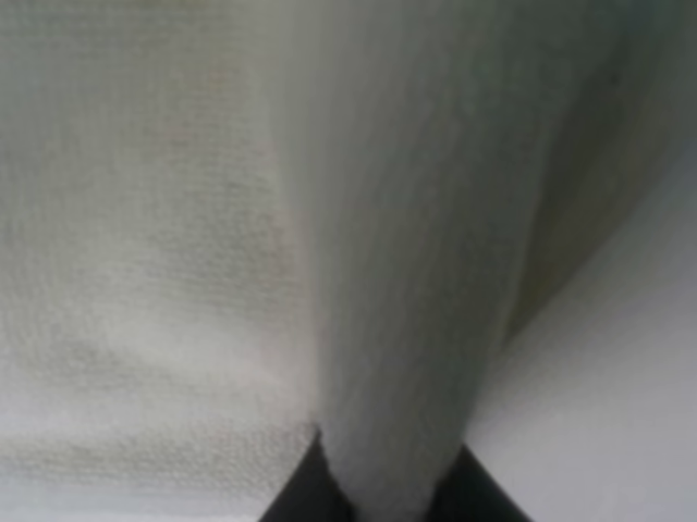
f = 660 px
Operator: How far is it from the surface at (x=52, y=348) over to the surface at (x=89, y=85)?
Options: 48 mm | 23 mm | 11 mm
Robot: 48 mm
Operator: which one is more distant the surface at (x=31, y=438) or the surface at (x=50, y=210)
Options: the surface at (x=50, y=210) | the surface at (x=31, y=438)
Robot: the surface at (x=31, y=438)
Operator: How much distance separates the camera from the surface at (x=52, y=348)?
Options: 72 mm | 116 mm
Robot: 116 mm
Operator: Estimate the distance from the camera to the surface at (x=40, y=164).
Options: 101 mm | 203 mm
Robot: 101 mm
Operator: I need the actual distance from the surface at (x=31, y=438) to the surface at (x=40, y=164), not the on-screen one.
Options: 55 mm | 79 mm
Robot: 55 mm
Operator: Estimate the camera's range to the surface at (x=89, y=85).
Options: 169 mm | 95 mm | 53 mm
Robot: 95 mm
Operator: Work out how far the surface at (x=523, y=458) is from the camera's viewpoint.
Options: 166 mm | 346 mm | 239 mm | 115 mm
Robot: 115 mm
